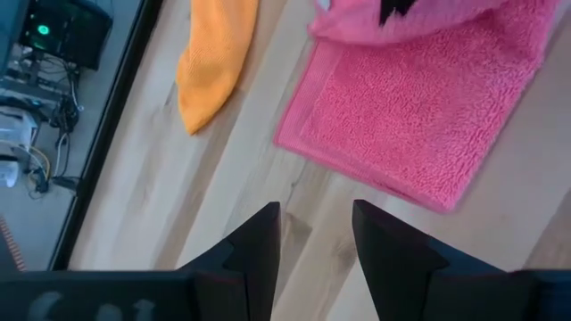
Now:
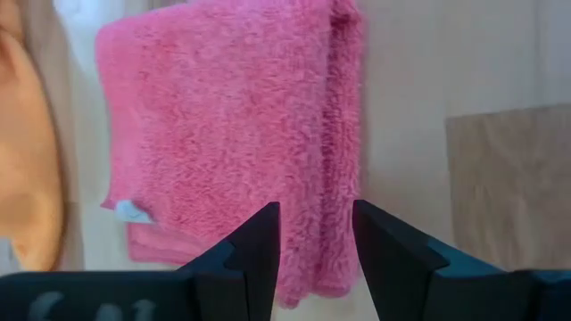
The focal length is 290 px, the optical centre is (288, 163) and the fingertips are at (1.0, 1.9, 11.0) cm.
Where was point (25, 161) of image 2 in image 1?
[231, 46]
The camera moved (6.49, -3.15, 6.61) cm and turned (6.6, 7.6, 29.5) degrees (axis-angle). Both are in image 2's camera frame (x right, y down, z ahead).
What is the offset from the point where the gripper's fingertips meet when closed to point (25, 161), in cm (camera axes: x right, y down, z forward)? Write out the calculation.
In image 1: (231, 46)
Lens distortion: small
With the camera's turn undone = (231, 46) rotated by (-6.6, -7.6, -29.5) degrees = (150, 130)
Shift in x = 150 - 25 = 125 px
Pixels from centre = 150 - 288 = -138 px
Depth = (focal length × move right - pixels from centre × move ahead) / shift = (290 × 6.49 - (-138) × 6.61) / 125 = (1882.1 - (-912.18)) / 125 = 2794.28 / 125 = 22.4 cm
Right of the camera ≈ -20.6 cm
Down from the camera ≈ -0.1 cm
Offset = (right, down, depth) - fingertips = (-20.6, -0.1, 22.4) - (1.0, 1.9, 11.0) = (-21.6, -2.0, 11.4) cm
Between the fingers? no
